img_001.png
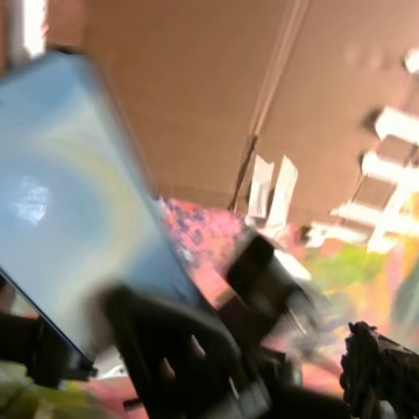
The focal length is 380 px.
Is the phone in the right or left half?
left

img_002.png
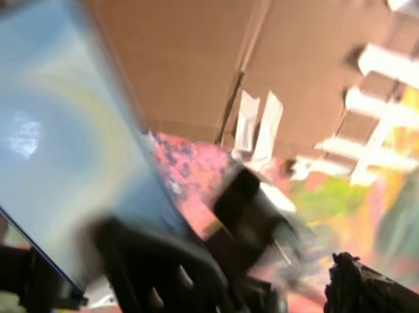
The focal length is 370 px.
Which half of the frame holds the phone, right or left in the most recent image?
left

